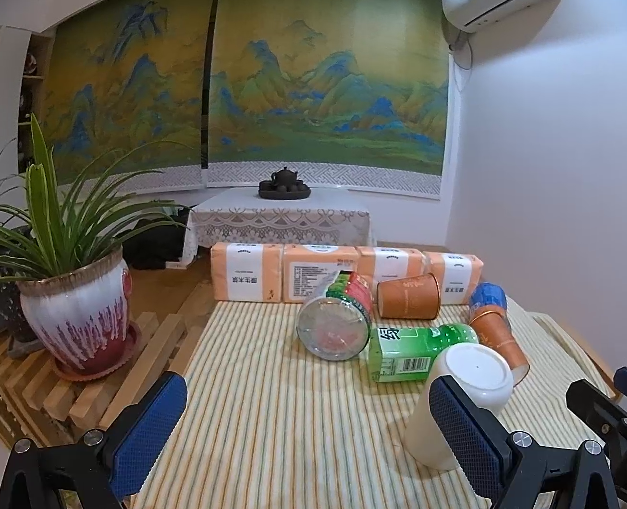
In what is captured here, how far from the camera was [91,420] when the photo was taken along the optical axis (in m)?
0.228

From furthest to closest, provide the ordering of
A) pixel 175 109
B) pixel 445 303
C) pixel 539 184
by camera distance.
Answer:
pixel 175 109
pixel 539 184
pixel 445 303

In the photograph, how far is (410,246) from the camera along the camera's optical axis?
1869mm

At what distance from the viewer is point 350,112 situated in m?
1.630

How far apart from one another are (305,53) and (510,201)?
1406 millimetres

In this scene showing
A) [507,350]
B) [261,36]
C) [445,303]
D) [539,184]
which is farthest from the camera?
[261,36]

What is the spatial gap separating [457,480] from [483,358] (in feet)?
0.368

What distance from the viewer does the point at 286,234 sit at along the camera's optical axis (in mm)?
1137

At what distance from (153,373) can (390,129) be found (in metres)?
1.770

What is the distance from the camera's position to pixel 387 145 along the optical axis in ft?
5.587

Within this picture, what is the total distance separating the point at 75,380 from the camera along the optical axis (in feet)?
0.841

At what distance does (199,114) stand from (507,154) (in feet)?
5.708

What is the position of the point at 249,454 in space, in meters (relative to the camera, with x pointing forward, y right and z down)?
(0.205, -0.055, 0.169)

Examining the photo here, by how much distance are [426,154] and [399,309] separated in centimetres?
161.0

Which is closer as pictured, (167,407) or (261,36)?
(167,407)

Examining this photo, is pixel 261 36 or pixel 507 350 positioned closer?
pixel 507 350

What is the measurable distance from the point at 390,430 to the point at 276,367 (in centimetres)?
14.7

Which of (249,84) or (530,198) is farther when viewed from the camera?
(249,84)

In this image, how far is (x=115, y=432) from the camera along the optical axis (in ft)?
0.191

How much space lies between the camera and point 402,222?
1.872 meters

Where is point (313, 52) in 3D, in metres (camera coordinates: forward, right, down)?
(1.490, 0.002, -1.233)

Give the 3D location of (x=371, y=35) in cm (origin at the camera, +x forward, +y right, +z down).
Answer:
(144.7, 35.7, -137.8)

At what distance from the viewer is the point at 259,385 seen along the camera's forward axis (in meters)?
0.288
